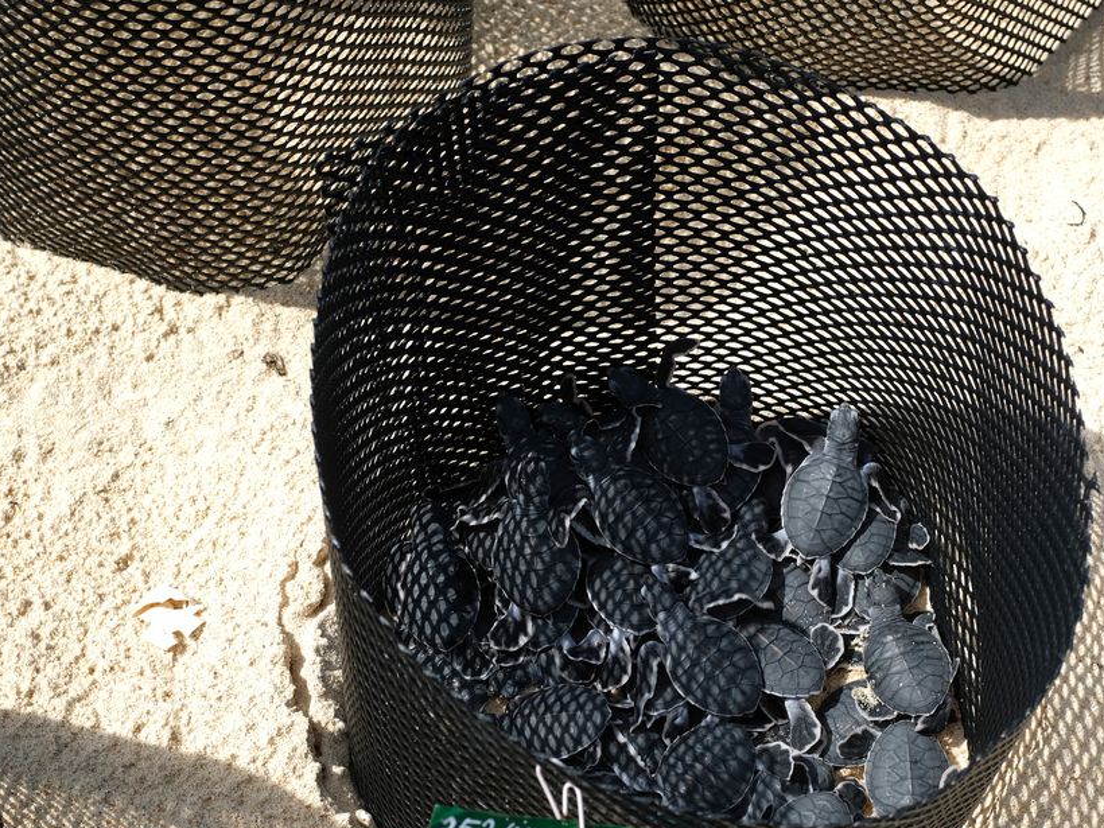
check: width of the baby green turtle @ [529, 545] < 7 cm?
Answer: yes
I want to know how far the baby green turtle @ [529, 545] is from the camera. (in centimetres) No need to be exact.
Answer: About 79 cm.
